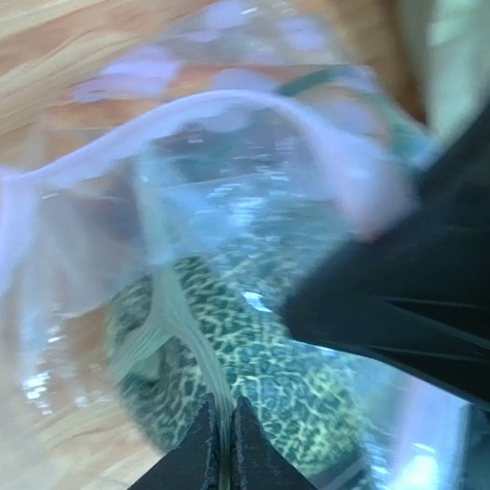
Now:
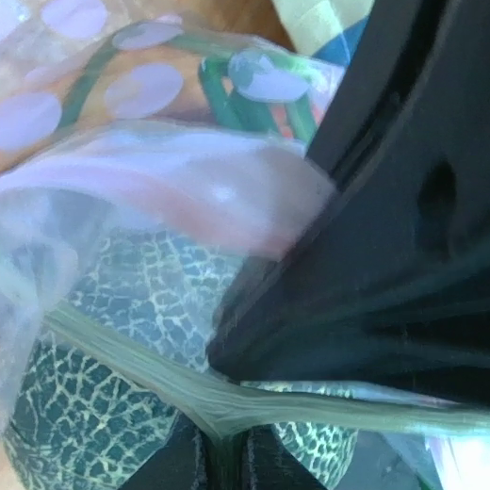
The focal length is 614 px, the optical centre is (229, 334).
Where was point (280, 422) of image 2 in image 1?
moved
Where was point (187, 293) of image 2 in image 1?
hidden
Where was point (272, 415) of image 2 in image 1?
moved
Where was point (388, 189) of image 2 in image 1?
moved
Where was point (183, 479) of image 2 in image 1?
on the gripper
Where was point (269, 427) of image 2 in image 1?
moved
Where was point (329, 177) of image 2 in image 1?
moved
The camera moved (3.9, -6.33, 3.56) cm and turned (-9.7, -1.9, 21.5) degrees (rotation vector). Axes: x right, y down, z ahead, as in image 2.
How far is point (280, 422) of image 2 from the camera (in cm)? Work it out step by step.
Same point in image 1: it moved, so can't triangulate
Depth by eye ≈ 12.3 cm
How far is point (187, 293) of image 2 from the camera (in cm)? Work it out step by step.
Same point in image 1: hidden, so can't triangulate
Depth by eye ≈ 13.2 cm
